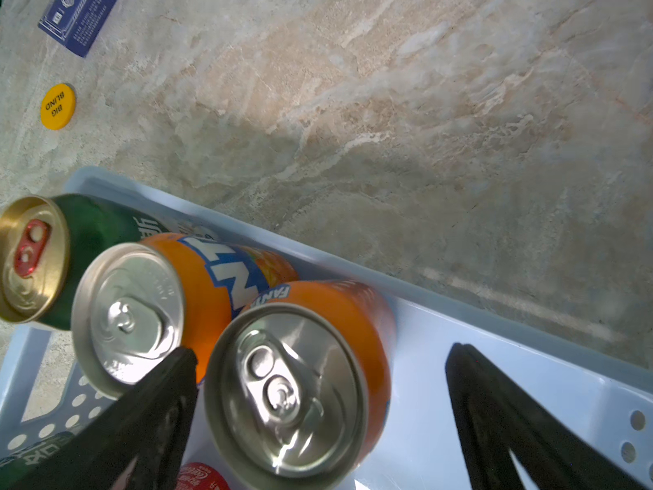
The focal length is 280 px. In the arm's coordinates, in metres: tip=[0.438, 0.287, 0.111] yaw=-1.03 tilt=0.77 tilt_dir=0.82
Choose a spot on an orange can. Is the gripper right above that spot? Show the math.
Orange can: pixel (299, 369)
Where the gripper would land: (318, 403)
Gap right in the picture ≈ -0.003 m
Gap up in the picture ≈ 0.011 m
Picture right, in the arm's axes = (cos(yaw), sin(yaw)) = (cos(-1.03), sin(-1.03)) = (0.515, -0.857)
Picture up, in the arm's axes = (-sin(yaw), cos(yaw)) = (0.857, 0.515)
Move = gap right * picture right + gap up * picture up = -0.003 * (0.515, -0.857) + 0.011 * (0.857, 0.515) = (0.008, 0.008) m
Target = tip + move = (0.438, 0.287) + (0.008, 0.008) = (0.446, 0.295) m
Length of the move = sqrt(0.008^2 + 0.008^2) = 0.011 m
Lined up (within 0.02 m)? 0.011 < 0.02, so yes
